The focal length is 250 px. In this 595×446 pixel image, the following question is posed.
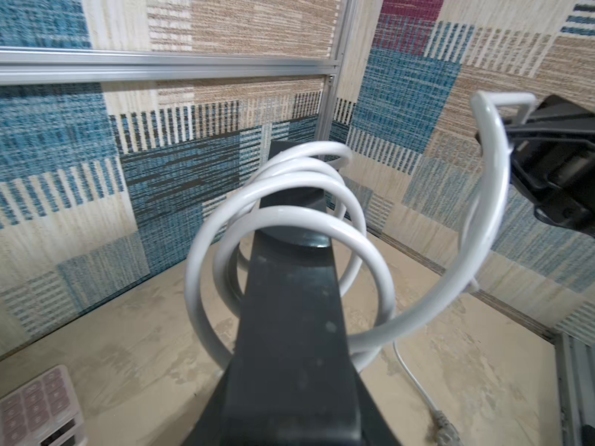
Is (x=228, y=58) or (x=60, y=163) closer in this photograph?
(x=60, y=163)

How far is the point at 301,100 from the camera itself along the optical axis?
0.657 m

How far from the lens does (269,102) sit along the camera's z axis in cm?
57.5

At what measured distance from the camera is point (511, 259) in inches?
23.55

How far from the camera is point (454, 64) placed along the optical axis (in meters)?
0.527

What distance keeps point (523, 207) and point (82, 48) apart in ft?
2.648

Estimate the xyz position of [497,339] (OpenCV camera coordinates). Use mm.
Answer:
(427, 234, 552)

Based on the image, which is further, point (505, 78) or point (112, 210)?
point (505, 78)

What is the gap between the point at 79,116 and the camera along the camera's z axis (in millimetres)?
317

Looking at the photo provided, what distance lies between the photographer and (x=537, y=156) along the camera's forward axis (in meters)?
0.210

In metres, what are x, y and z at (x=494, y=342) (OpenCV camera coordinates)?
(0.416, 0.236, 0.546)

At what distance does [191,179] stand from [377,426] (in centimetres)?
51.8

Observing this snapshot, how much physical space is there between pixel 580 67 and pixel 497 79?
0.360 feet

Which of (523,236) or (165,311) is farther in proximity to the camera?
(523,236)

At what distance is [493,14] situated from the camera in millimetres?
464

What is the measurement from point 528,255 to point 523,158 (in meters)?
0.505

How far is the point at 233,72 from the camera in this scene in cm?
43.4

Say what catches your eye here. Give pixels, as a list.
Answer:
- strip (295, 216)
